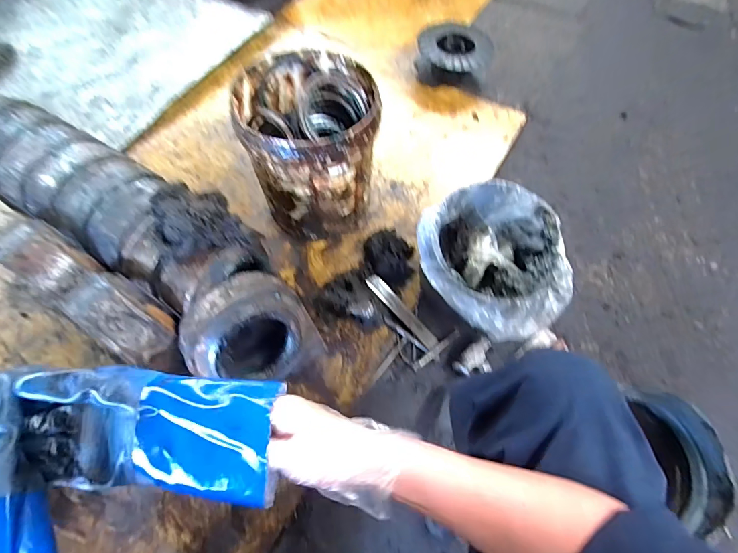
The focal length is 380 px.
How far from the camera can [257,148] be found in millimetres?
742

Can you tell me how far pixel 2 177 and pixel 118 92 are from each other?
0.592 meters

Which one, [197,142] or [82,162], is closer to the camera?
[82,162]

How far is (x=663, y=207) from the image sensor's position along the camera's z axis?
1.168 metres

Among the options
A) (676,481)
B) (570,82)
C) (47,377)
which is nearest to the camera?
(47,377)

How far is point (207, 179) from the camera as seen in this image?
1116 mm

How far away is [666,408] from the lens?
2.541 ft

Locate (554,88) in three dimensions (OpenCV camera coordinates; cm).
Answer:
(64.9, -65.8, 132.8)

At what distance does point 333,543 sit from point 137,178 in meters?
0.837

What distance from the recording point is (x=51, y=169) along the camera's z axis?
0.801 meters

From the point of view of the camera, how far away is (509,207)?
0.890m

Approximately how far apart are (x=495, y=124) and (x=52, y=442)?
4.314 feet

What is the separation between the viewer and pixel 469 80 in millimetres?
1325

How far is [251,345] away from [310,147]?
46.8cm

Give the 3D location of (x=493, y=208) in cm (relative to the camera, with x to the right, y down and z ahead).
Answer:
(29.6, -16.2, 90.3)

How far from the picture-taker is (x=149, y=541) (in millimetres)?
709

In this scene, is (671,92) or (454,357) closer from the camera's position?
(454,357)

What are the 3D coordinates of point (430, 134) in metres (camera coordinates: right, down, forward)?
(0.200, -0.460, 1.224)

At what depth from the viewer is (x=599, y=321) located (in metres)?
0.974

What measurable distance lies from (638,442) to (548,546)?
0.143 meters

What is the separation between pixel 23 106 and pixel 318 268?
31.37 inches

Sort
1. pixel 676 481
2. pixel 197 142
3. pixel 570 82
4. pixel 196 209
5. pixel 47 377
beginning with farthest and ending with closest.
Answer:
pixel 570 82 → pixel 197 142 → pixel 676 481 → pixel 196 209 → pixel 47 377
